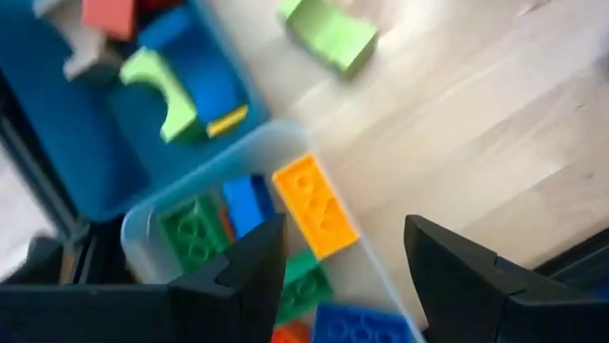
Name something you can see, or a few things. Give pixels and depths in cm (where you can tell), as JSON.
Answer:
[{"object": "orange block", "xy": [316, 206], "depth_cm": 20.3}, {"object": "clear bin", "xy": [141, 229]}]

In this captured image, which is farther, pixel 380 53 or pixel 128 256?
pixel 380 53

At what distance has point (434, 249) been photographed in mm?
81

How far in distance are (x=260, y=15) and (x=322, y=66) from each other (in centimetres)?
6.1

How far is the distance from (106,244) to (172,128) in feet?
0.27

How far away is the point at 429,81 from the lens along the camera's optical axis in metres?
0.21

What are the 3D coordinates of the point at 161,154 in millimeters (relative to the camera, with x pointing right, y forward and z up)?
(-113, 249, 13)

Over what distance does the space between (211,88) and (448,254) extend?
0.570ft

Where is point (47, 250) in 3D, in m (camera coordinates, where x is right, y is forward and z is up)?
(-0.216, 0.264, -0.067)

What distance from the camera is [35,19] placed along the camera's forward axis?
0.23 m

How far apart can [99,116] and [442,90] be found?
25.1cm

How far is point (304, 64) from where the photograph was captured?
22.9cm

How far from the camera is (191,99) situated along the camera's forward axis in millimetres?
214

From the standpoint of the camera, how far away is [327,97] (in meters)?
0.23

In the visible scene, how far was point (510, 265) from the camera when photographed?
0.07m

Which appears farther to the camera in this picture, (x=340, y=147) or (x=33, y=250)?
(x=33, y=250)

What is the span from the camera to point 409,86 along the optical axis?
0.712 feet

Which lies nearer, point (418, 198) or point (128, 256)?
point (128, 256)
